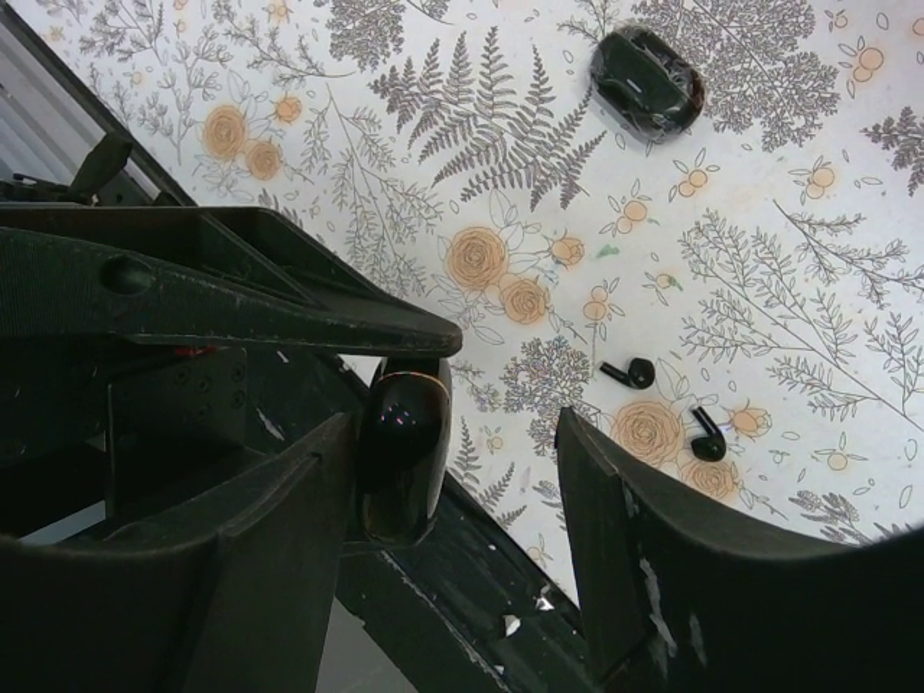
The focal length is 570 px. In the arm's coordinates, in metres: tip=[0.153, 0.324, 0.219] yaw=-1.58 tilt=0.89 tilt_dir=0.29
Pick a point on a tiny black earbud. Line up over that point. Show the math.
Tiny black earbud: at (640, 376)
Where the gripper would land: (457, 425)
Error right in the picture ≈ 0.038 m
Error up in the picture ≈ 0.000 m
Picture right, in the arm's axes = (cos(yaw), sin(yaw)) = (cos(-1.58), sin(-1.58)) = (-0.009, -1.000)
Picture up, in the arm's axes = (-sin(yaw), cos(yaw)) = (1.000, -0.009)
Move = error right × picture right + error up × picture up = 0.038 × (-0.009, -1.000) + 0.000 × (1.000, -0.009) = (0.000, -0.038) m
Goal = tip + move = (0.153, 0.324) + (0.000, -0.038) = (0.153, 0.286) m
Length of the move = √(0.000² + (-0.038)²) = 0.038 m
Lined up before the move (within 0.02 m)? 0.038 ≥ 0.02, so no
